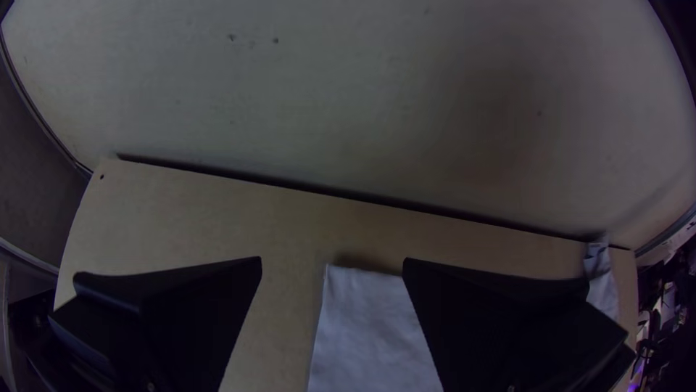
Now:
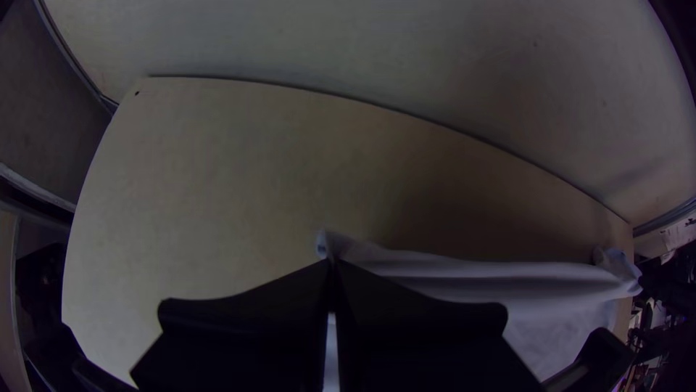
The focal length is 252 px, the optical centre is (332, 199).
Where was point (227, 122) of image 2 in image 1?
[186, 223]
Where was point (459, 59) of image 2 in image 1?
[441, 139]
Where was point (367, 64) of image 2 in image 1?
[333, 153]
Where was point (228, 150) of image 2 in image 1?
[188, 257]
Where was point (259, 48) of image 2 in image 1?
[214, 136]
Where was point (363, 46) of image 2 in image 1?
[326, 134]
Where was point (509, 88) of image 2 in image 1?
[500, 162]
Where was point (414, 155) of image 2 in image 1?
[390, 252]
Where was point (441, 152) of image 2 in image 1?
[421, 243]
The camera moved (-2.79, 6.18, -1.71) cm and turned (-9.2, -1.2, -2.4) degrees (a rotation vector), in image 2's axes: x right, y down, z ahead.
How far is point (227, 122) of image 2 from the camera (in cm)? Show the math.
Same point in image 1: (186, 223)
Lens distortion: too large to triangulate
Estimated depth ~ 23.0 cm
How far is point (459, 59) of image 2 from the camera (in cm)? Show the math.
Same point in image 1: (441, 139)
Lens distortion: too large to triangulate
Estimated depth ~ 19.1 cm
